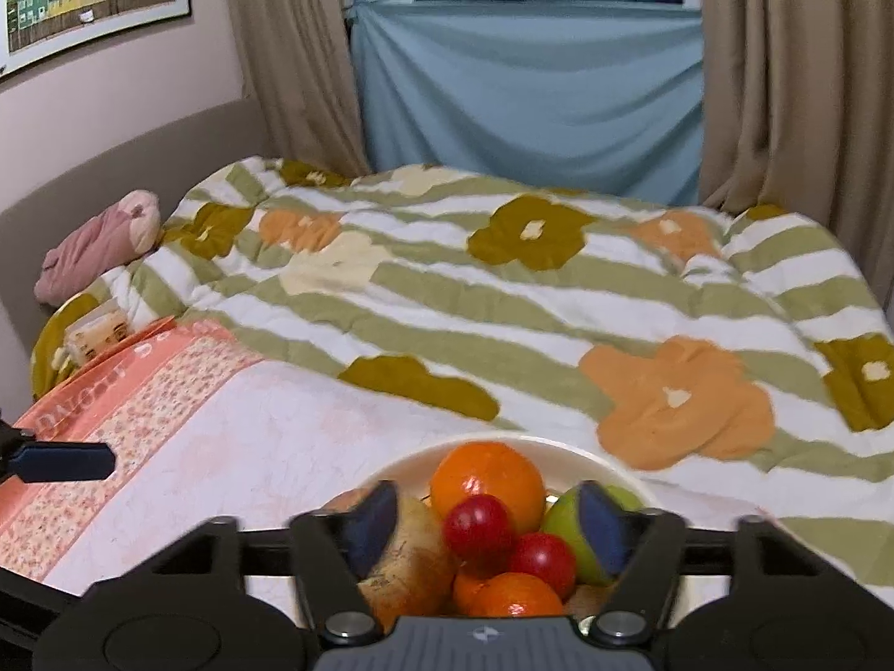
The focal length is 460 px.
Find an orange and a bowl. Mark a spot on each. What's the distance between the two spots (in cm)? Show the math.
Orange: pixel (487, 477), depth ≈ 22.4 cm
Bowl: pixel (574, 455), depth ≈ 25.7 cm
Difference across the image ≈ 5.0 cm
Depth difference = 25.7 − 22.4 = 3.3 cm
Total distance = √(difference across the image² + depth difference²) = √(5.0² + 3.3²) = 6.0 cm
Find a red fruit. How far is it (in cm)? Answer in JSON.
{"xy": [477, 527], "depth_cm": 18.7}
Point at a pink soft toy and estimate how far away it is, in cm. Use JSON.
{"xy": [100, 245], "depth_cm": 81.4}
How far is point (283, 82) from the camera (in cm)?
126.5
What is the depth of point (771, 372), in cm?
56.3
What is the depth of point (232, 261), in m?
0.97
